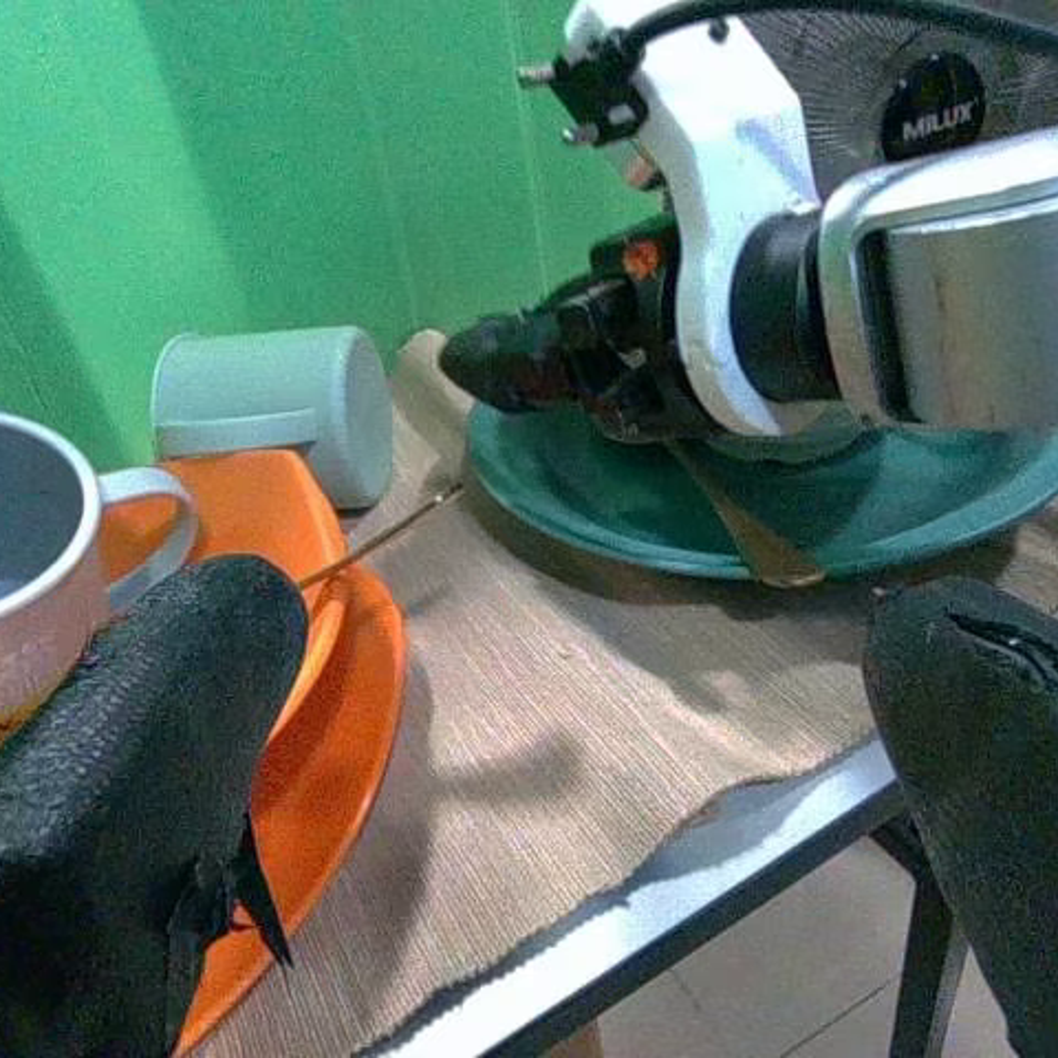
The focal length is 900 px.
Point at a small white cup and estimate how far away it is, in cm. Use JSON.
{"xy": [305, 391], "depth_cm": 33.6}
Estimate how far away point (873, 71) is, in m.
0.67
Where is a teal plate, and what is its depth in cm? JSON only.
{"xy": [907, 494], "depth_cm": 31.0}
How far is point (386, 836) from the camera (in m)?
0.24
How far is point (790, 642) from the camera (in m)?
0.27
